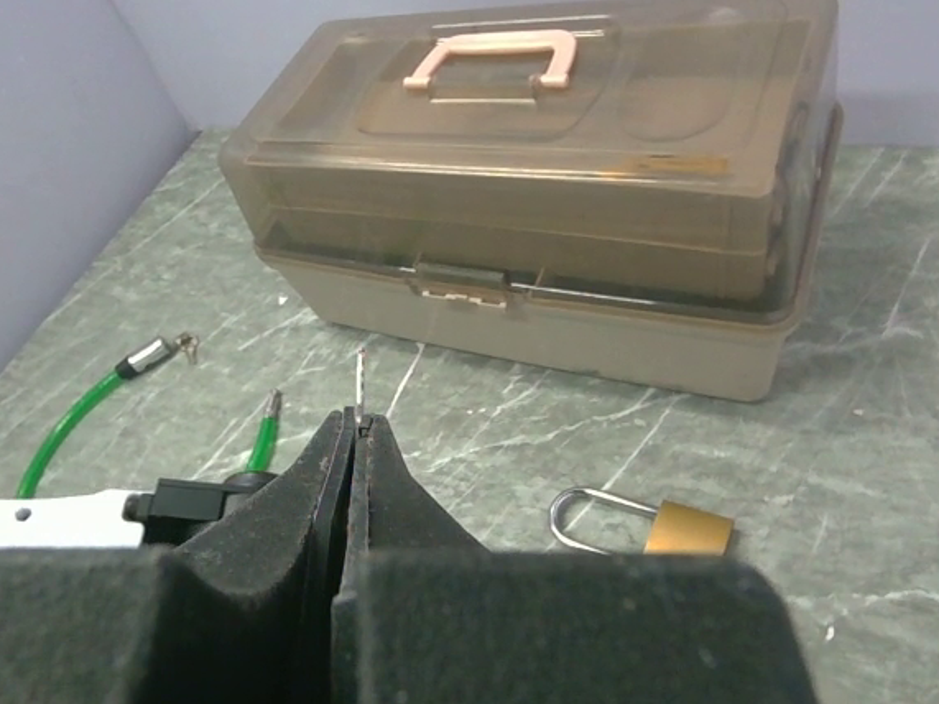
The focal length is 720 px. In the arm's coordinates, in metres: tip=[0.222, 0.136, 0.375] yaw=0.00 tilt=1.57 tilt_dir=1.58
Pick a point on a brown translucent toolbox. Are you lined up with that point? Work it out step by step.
Brown translucent toolbox: at (528, 175)
Where the gripper would land if lowered straight down: below the picture
Gap right in the picture ≈ 0.035 m
Gap up in the picture ≈ 0.272 m
Picture right, in the arm's axes = (cos(yaw), sin(yaw)) = (cos(0.00), sin(0.00)) = (1.000, 0.000)
Picture up, in the arm's axes = (-sin(yaw), cos(yaw)) = (0.000, 1.000)
Move = gap right × picture right + gap up × picture up = 0.035 × (1.000, 0.000) + 0.272 × (0.000, 1.000) = (0.035, 0.272) m
Goal = tip + move = (0.222, 0.136) + (0.035, 0.272) = (0.257, 0.408) m
Length of the move = √(0.035² + 0.272²) = 0.274 m
Lined up (within 0.02 m)? 0.274 ≥ 0.02, so no
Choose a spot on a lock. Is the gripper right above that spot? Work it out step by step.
Lock: at (688, 532)
Where the gripper would land if lowered straight down: below the picture
Gap right in the picture ≈ 0.081 m
Gap up in the picture ≈ 0.118 m
Picture right, in the arm's axes = (cos(yaw), sin(yaw)) = (cos(0.00), sin(0.00)) = (1.000, 0.000)
Picture up, in the arm's axes = (-sin(yaw), cos(yaw)) = (0.000, 1.000)
Move = gap right × picture right + gap up × picture up = 0.081 × (1.000, 0.000) + 0.118 × (0.000, 1.000) = (0.081, 0.118) m
Goal = tip + move = (0.222, 0.136) + (0.081, 0.118) = (0.303, 0.254) m
Length of the move = √(0.081² + 0.118²) = 0.143 m
Lined up (within 0.02 m)? 0.143 ≥ 0.02, so no
